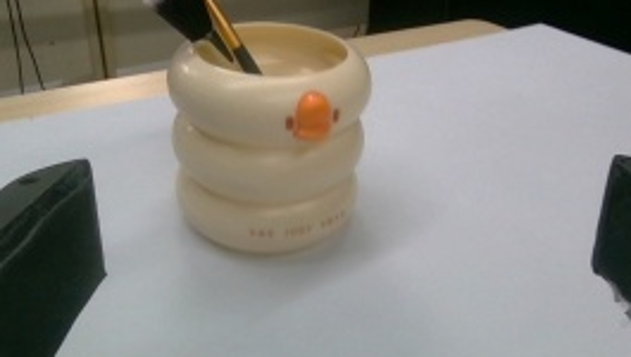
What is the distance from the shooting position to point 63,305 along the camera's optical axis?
3.06 inches

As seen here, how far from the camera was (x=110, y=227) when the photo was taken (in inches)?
11.19

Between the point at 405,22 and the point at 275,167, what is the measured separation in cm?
143.0

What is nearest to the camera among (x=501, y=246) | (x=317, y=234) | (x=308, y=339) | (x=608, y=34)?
(x=308, y=339)

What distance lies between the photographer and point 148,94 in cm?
47.2

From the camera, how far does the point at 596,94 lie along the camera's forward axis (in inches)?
19.13

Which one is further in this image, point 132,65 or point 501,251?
point 132,65

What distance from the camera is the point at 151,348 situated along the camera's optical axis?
0.223 metres

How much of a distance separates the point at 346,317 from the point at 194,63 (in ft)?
0.452

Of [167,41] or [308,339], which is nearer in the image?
[308,339]

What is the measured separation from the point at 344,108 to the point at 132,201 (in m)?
0.147

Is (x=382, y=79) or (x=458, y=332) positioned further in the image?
(x=382, y=79)

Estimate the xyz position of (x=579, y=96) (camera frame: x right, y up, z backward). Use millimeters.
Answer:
(243, 76, -480)

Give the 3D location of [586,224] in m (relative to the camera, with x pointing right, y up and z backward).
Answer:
(0.162, -0.027, -0.317)

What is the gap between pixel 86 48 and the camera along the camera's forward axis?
4.618ft

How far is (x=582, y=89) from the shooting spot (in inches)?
19.49

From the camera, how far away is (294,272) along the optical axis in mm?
266

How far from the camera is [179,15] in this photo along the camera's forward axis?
9.05 inches

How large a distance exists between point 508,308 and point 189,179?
0.171m

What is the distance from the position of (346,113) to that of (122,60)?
143.0 cm

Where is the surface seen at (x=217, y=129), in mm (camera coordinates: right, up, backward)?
(-45, 22, -233)

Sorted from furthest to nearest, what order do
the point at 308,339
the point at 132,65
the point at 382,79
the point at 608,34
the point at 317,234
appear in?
the point at 132,65 → the point at 608,34 → the point at 382,79 → the point at 317,234 → the point at 308,339

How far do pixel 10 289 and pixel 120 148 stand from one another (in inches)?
11.94
